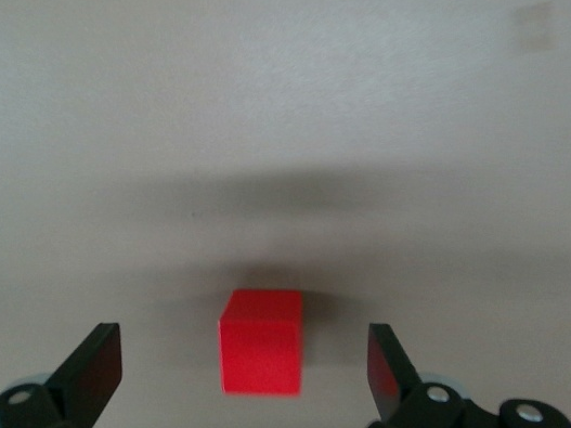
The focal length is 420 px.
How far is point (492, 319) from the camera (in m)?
0.278
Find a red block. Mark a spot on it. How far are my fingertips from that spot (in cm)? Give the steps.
Where the fingertips would meet: pixel (245, 333), depth ≈ 16.4 cm
Red block: pixel (260, 358), depth ≈ 24.4 cm
Ahead = object depth - fingertip depth = 24.4 - 16.4 = 8.0 cm
Right of the fingertips ≈ 0.4 cm
Down from the fingertips ≈ 4.5 cm
Straight-line distance = √(ahead² + right² + down²) = √(8.0² + 0.4² + 4.5²) = 9.2 cm
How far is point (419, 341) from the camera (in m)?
0.285
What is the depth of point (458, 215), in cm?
27.3
